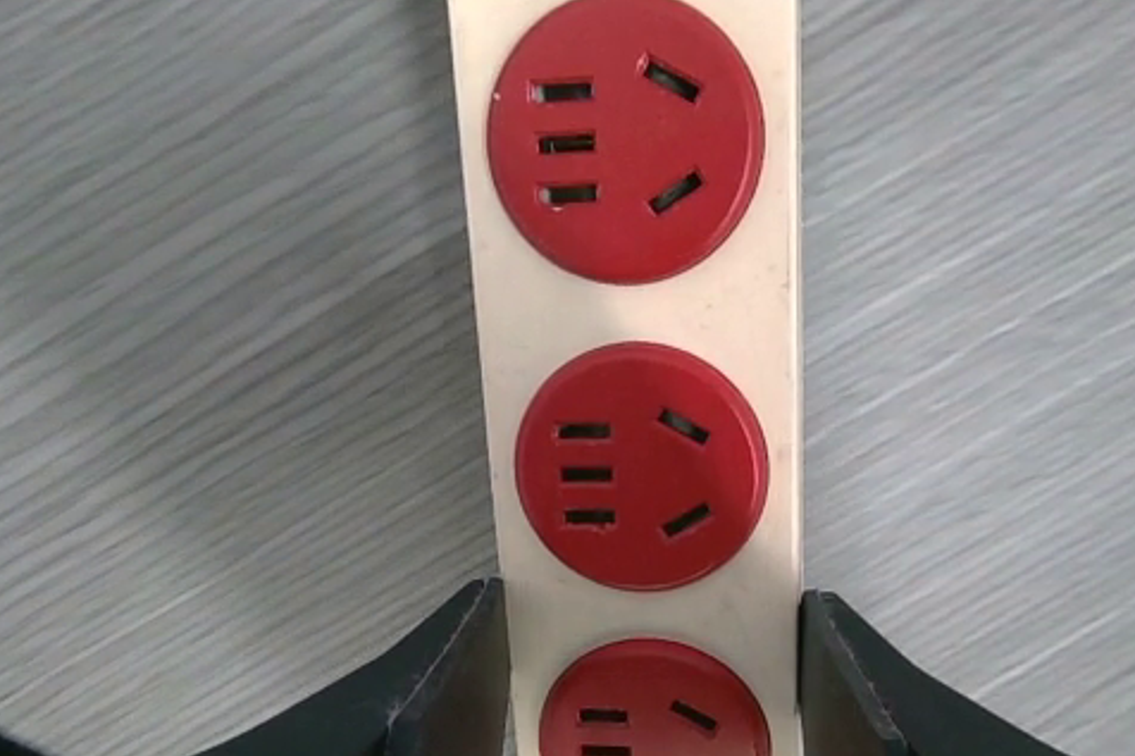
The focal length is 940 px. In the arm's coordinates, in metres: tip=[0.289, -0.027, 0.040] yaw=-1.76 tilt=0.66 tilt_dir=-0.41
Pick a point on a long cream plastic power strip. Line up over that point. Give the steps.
Long cream plastic power strip: at (728, 311)
Where the gripper would land: (658, 614)
Error right in the image ~ 0.008 m
Error up in the image ~ 0.047 m
Image right, in the arm's axes = (cos(yaw), sin(yaw)) = (cos(-1.76), sin(-1.76)) = (-0.188, -0.982)
Image up, in the arm's axes = (-sin(yaw), cos(yaw)) = (0.982, -0.188)
Move = error right * image right + error up * image up = 0.008 * (-0.188, -0.982) + 0.047 * (0.982, -0.188) = (0.045, -0.017) m
Goal = tip + move = (0.289, -0.027) + (0.045, -0.017) = (0.334, -0.044) m
Distance to move = sqrt(0.045**2 + (-0.017)**2) = 0.048 m
Lined up before moving (within 0.02 m)? 0.048 >= 0.02, so no
